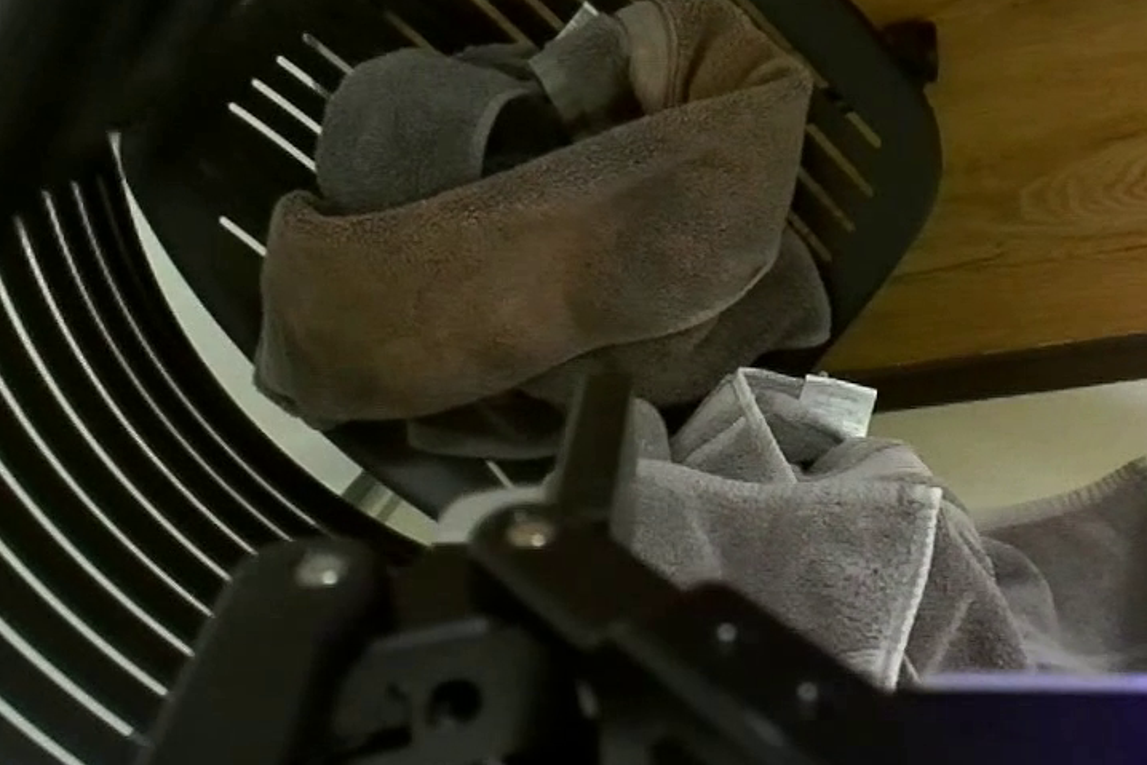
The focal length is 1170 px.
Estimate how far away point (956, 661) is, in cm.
59.2
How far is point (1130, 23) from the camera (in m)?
1.232
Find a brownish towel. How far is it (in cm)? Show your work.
Position in the image: (612, 254)
Opposite edges: (272, 222), (791, 190)
Span in the image = √((791 − 272)² + (222 − 190)²) = 520 px
Real span ≈ 33.5 cm
Depth = focal length × real span / span in the image = 1170 × 33.5 / 520 = 75.4 cm
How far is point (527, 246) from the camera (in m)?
0.735
